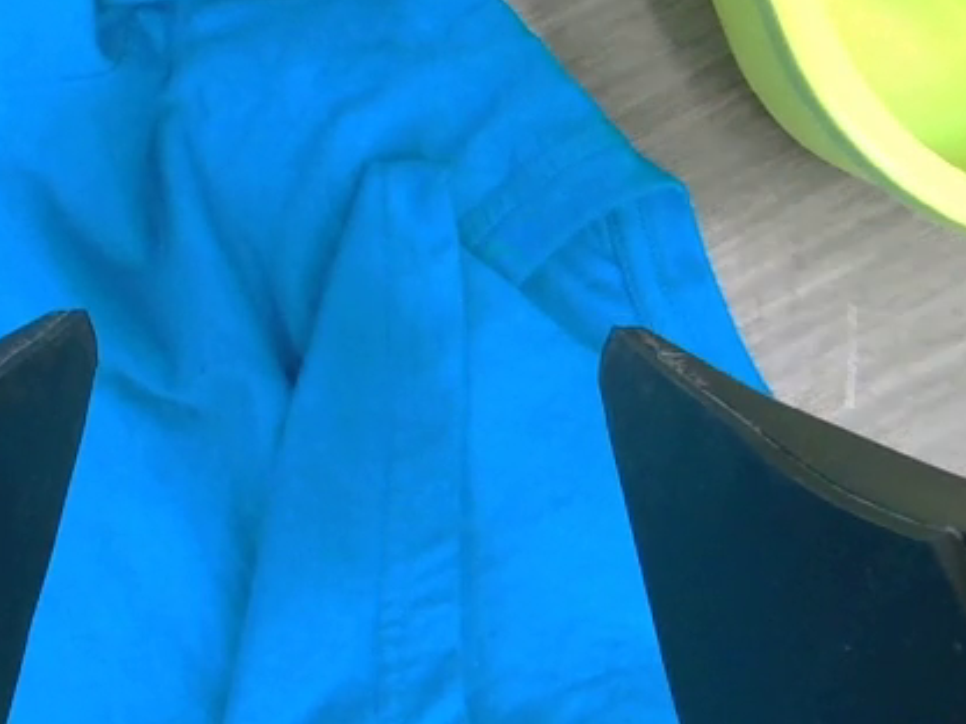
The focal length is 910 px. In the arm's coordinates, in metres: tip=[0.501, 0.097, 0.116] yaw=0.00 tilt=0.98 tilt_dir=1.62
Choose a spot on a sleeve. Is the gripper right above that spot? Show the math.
Sleeve: pixel (542, 184)
Going straight down, the gripper lands at: (371, 344)
Gap right in the image: about 0.043 m
Gap up in the image: about 0.041 m
Image right, in the arm's axes = (cos(yaw), sin(yaw)) = (cos(0.00), sin(0.00)) = (1.000, 0.000)
Image up, in the arm's axes = (-sin(yaw), cos(yaw)) = (0.000, 1.000)
Move = gap right * image right + gap up * image up = 0.043 * (1.000, 0.000) + 0.041 * (0.000, 1.000) = (0.043, 0.041) m
New position = tip + move = (0.501, 0.097) + (0.043, 0.041) = (0.544, 0.138) m
Length of the move = sqrt(0.043^2 + 0.041^2) = 0.059 m
Lined up (within 0.02 m)? 0.059 >= 0.02, so no
